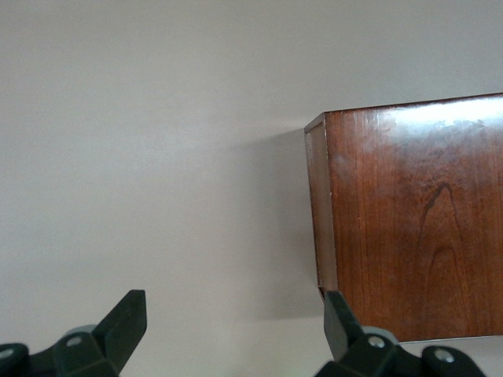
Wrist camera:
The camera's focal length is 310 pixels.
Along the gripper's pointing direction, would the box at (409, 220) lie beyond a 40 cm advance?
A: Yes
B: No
B: No
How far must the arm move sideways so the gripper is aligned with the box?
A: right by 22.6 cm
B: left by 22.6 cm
A: right by 22.6 cm
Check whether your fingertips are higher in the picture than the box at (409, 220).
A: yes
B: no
B: no
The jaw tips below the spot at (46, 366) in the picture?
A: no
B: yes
A: no
